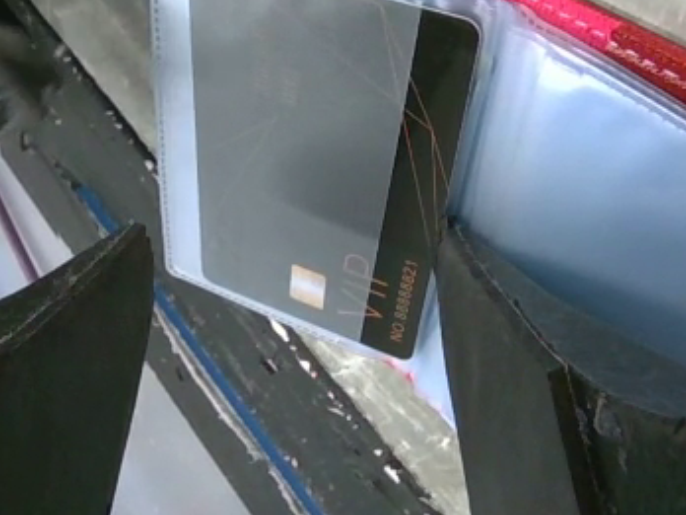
Would the gripper be described as being to the right of the card holder at (x=637, y=210)?
=> No.
Which horizontal direction does the grey credit card take toward the card holder at (x=637, y=210) in this image, right or left?
=> Right.
Quick one: in the image, is the grey credit card down or up from the card holder at (x=637, y=210)?
=> Up.
